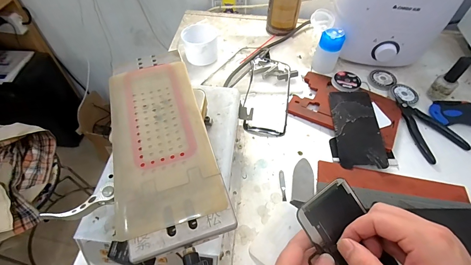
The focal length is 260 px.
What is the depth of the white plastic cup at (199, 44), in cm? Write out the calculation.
Opposite edges: (199, 23), (199, 66)
Actual size ~ 8.2 cm
Apparent size = 66 - 23 = 43 px
Distance = focal length * actual size / apparent size = 260 * 8.2 / 43 = 49.6 cm
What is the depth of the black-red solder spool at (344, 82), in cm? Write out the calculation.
Opposite edges: (331, 81), (361, 82)
Actual size ~ 5.3 cm
Apparent size = sqrt((361 - 331)**2 + (82 - 81)**2) = 30 px
Distance = focal length * actual size / apparent size = 260 * 5.3 / 30 = 45.9 cm
